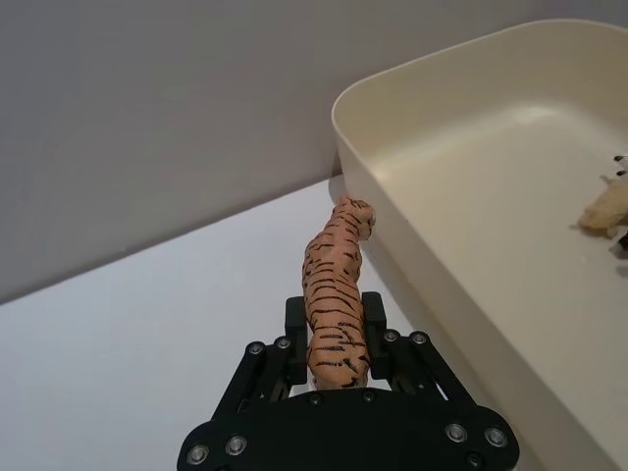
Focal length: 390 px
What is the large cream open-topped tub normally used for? It is normally used for holding or storing things.
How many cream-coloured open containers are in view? There is one cream-coloured open container.
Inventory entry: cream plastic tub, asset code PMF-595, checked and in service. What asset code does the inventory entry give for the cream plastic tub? The asset code is PMF-595.
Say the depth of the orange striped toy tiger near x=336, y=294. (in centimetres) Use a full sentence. The distance between the lens and the orange striped toy tiger near x=336, y=294 is 15.7cm.
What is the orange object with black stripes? A toy tiger
